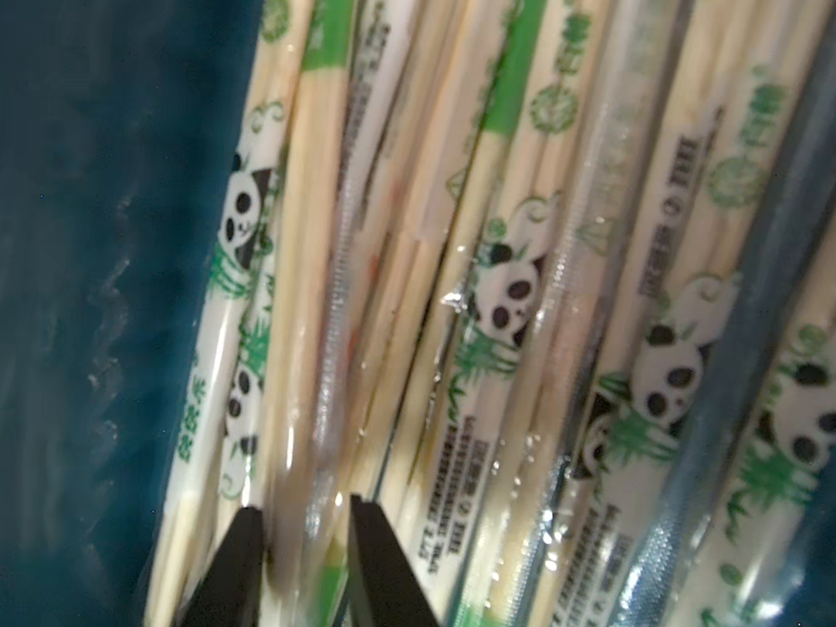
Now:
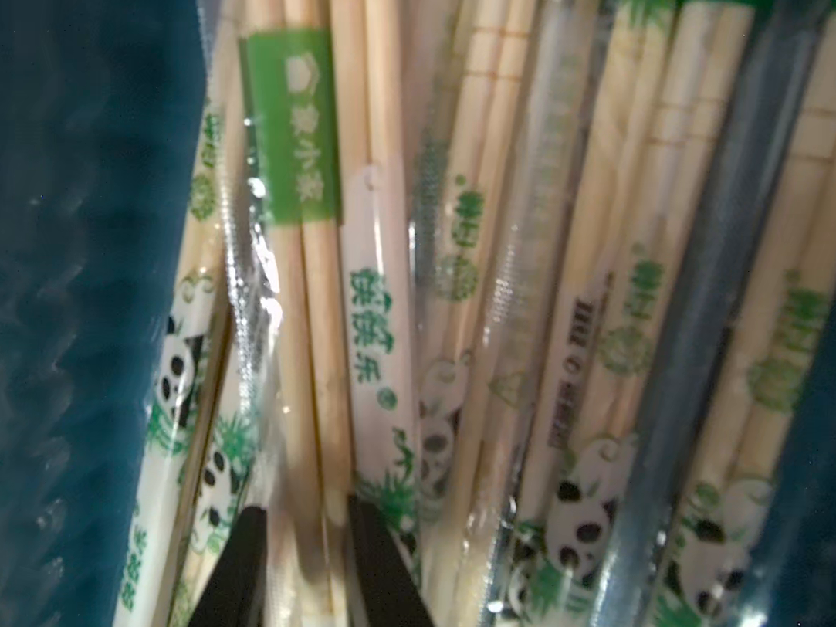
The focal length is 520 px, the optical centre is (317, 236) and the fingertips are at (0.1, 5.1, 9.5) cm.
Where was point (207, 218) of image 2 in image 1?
[279, 38]
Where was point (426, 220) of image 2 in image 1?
[525, 50]
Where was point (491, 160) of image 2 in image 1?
out of view
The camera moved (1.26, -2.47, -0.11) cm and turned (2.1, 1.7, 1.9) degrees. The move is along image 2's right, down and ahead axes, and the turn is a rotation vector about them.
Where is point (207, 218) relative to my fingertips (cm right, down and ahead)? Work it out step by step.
Match in image 1: (279, 38)
Lens distortion: small, but non-square pixels can throw off triangulation
Estimated depth ≈ 9.1 cm
Right of the camera = (x - centre x) × depth / focal length = (207 - 317) × 9.1 / 520 = -1.9 cm
Down from the camera = (y - centre y) × depth / focal length = (218 - 236) × 9.1 / 520 = -0.3 cm
Offset = (right, down, depth) - fingertips = (-1.9, -0.3, 9.1) - (0.1, 5.1, 9.5) = (-2.0, -5.4, -0.4) cm
Would closing now pinch that exact spot? no
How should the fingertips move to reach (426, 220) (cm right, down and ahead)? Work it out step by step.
Match in image 1: (525, 50)
Lens distortion: small
With the camera's turn undone = (525, 50) rotated by (-2.1, -1.7, -1.9) degrees = (499, 67)
Disparity in y = 67 - 220 = -153 px
Pixels from centre = 67 - 236 = -169 px
Depth = (focal length × move down - pixels from centre × move ahead) / disparity = (520 × (-2.47) - (-169) × (-0.11)) / (-153) = (-1284.4 - 18.59) / (-153) = -1302.99 / (-153) = 8.5 cm
Right of the camera = (x - centre x) × depth / focal length = (426 - 317) × 8.5 / 520 = 1.8 cm
Down from the camera = (y - centre y) × depth / focal length = (220 - 236) × 8.5 / 520 = -0.3 cm
Offset = (right, down, depth) - fingertips = (1.8, -0.3, 8.5) - (0.1, 5.1, 9.5) = (1.7, -5.4, -1.0) cm
Would closing now pinch that exact spot? no
